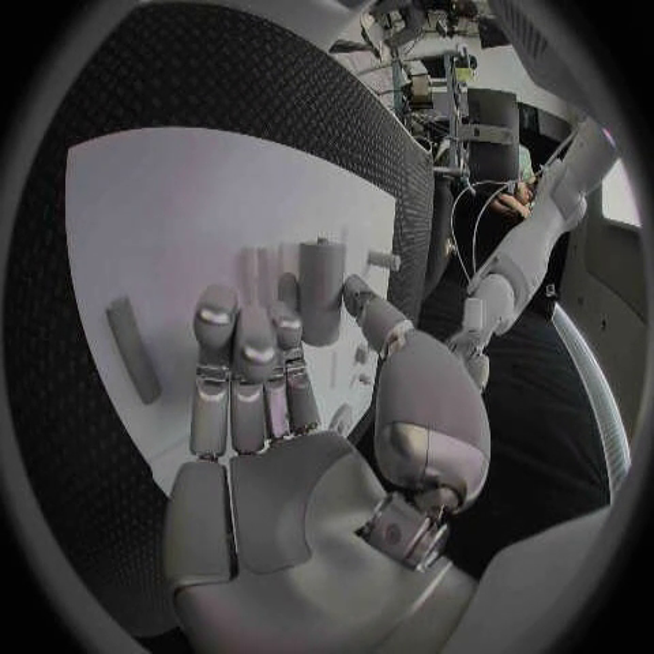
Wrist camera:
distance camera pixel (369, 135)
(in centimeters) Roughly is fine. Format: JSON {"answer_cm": 19}
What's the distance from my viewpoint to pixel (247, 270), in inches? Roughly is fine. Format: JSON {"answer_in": 5}
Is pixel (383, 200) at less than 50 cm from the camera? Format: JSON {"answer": true}
